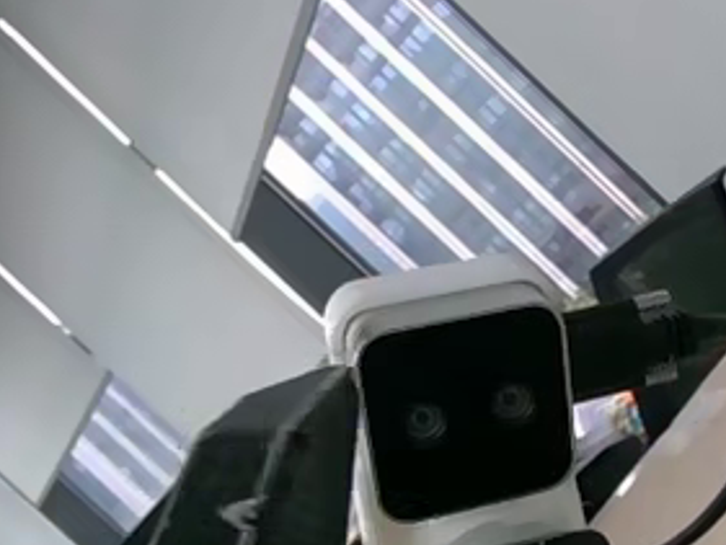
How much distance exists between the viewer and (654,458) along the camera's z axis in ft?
2.27

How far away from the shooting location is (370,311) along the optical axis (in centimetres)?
20.1

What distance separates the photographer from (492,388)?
203 mm

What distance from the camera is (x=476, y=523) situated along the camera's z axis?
0.680 ft

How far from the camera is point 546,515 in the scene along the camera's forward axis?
21.1 centimetres

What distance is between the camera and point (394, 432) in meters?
0.20

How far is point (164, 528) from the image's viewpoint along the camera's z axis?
73 millimetres
